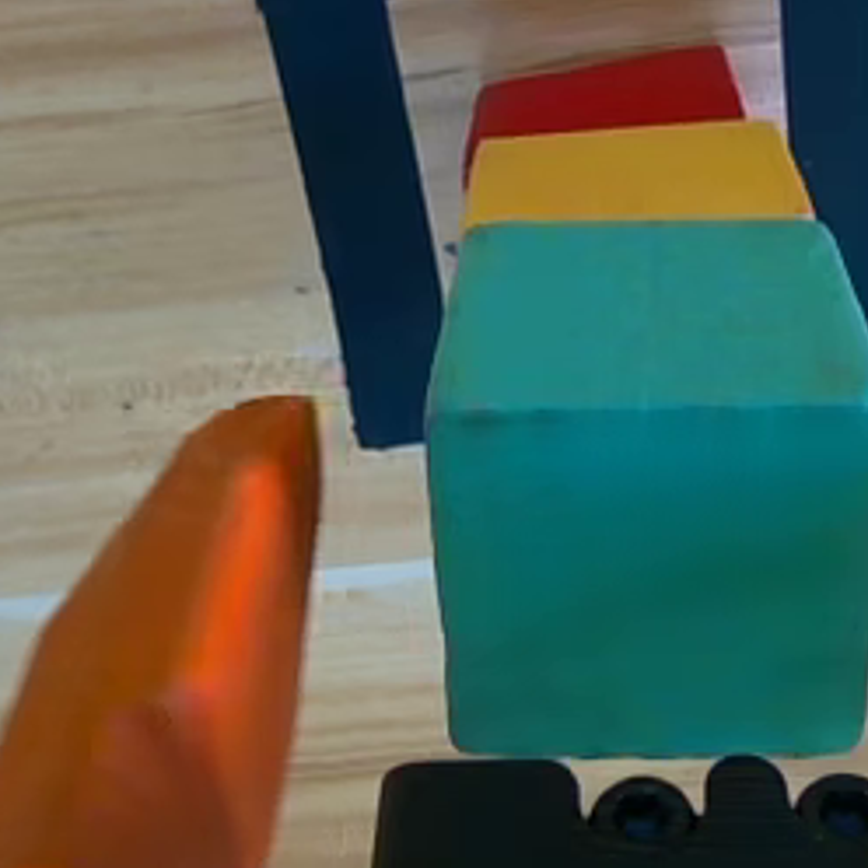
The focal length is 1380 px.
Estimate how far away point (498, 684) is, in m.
0.127
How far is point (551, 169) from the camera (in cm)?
16.5
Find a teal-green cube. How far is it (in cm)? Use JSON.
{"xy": [659, 397], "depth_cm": 11.6}
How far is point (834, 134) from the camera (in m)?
0.228
